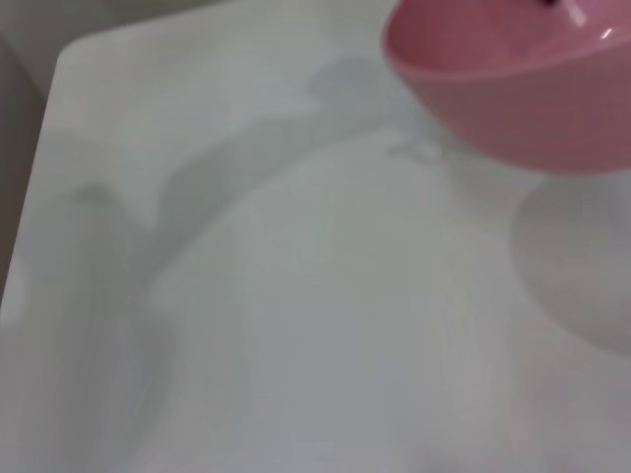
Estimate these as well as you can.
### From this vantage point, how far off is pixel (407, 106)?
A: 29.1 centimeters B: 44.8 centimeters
B

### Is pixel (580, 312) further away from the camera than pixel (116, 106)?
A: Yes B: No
B

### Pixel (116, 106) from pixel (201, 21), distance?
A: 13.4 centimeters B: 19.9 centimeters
A

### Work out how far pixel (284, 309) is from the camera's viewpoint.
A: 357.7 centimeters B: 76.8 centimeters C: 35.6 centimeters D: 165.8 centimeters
C

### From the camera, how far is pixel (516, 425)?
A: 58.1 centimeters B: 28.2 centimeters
B

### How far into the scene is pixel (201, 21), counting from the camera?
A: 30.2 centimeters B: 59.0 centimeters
B

